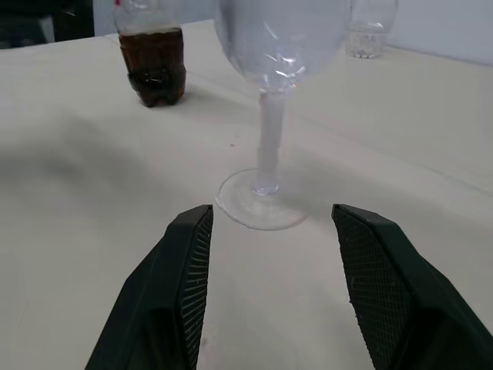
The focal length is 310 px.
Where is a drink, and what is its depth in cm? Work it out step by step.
Position in the image: (152, 55)
Endpoints: (150, 33), (158, 102)
Apparent size = sqrt((158 - 150)^2 + (102 - 33)^2) = 69 px
Real size: about 7.4 cm
Distance from the camera = focal length * real size / apparent size = 310 * 7.4 / 69 = 33.2 cm
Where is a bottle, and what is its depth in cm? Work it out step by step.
Position in the image: (151, 35)
Endpoints: (123, 56), (182, 43)
Apparent size = sqrt((182 - 123)^2 + (56 - 43)^2) = 60 px
Real size: about 6.7 cm
Distance from the camera = focal length * real size / apparent size = 310 * 6.7 / 60 = 34.6 cm
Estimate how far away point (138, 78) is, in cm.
34.1
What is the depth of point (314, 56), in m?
0.16
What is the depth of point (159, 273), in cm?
6.4
